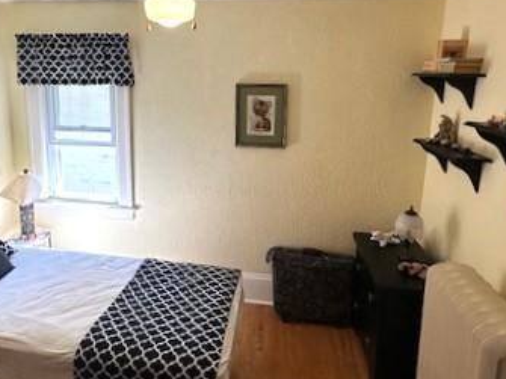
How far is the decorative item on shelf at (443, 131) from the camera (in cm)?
267.4
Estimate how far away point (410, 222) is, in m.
2.922
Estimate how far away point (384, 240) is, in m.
2.922
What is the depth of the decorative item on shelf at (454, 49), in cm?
251.5
